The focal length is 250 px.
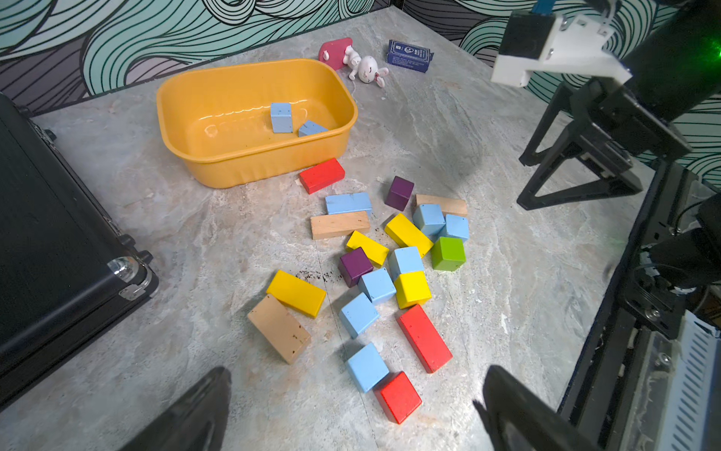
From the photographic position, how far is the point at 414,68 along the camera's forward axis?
0.562 metres

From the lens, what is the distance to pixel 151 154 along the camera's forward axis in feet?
1.160

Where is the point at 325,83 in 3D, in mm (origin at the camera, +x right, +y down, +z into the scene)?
(-58, -216, 417)

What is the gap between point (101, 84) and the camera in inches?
16.37

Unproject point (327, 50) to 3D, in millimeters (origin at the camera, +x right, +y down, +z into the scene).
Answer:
(-61, -301, 472)

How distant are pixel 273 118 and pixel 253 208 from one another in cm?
13.7

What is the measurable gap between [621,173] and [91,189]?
0.544m

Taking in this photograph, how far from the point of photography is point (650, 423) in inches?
10.76

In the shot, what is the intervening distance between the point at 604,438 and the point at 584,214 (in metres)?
0.296

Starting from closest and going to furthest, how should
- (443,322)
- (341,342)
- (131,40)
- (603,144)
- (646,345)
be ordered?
(603,144), (341,342), (443,322), (646,345), (131,40)

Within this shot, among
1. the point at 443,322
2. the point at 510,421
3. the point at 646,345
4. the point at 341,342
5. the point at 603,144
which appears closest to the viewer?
the point at 510,421

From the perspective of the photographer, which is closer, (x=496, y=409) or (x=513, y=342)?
(x=496, y=409)

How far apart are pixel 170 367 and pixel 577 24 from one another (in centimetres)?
44.2

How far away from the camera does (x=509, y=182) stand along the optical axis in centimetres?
43.5

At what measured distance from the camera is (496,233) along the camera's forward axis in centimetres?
37.7

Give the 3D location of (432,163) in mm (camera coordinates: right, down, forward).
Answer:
(120, -96, 429)

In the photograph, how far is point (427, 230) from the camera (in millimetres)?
342

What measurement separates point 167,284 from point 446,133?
47.2cm

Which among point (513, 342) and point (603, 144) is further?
point (513, 342)

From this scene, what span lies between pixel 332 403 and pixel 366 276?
11.9 cm

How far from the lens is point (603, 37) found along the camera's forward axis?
19.8 cm

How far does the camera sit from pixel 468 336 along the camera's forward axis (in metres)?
0.295

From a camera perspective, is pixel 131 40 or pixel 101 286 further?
pixel 131 40
